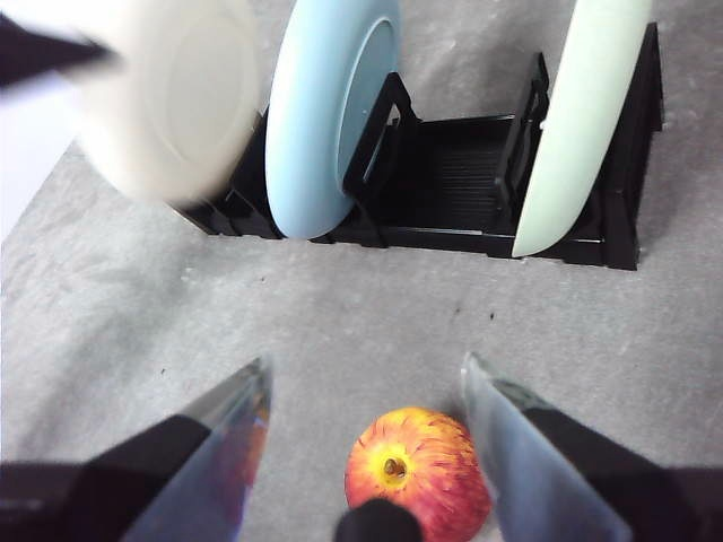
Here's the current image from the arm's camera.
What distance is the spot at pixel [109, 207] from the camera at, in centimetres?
Around 66.1 cm.
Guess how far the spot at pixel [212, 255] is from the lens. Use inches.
Around 20.1 in.
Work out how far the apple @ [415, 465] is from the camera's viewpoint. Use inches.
Around 9.7 in.
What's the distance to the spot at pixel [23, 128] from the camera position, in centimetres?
Around 77.6 cm.
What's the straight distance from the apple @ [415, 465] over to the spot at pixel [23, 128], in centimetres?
Around 82.4 cm.
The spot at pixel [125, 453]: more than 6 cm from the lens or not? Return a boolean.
True
